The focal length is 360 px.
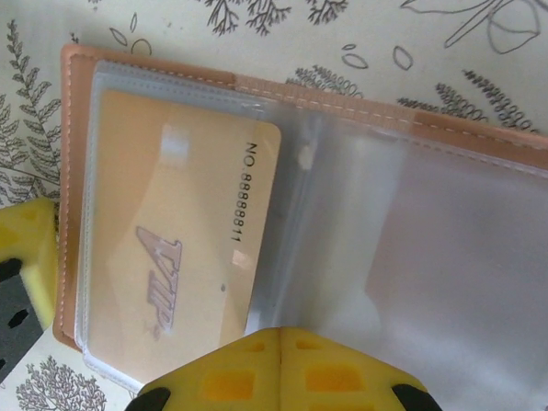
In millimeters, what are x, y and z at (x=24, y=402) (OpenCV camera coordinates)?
(-112, 88, 159)

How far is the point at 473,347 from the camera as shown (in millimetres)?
82

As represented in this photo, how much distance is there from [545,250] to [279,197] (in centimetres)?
5.9

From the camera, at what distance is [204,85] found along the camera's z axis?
0.091 metres

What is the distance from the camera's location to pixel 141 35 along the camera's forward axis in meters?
0.103

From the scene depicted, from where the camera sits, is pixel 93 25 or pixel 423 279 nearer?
pixel 423 279

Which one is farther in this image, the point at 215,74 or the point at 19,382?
the point at 19,382

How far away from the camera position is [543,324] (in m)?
0.076

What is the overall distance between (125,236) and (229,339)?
4.1cm

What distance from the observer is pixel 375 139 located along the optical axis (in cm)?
8.2

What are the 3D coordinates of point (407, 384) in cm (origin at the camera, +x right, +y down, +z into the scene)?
(2.4, 3.2, 6.2)

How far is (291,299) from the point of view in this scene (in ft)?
0.315

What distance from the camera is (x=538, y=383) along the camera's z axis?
7.8 cm

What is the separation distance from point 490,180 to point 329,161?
3.5 cm

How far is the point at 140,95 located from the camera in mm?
94

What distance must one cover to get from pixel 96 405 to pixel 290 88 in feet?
0.462

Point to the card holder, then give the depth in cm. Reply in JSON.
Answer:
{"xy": [393, 118], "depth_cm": 8.0}
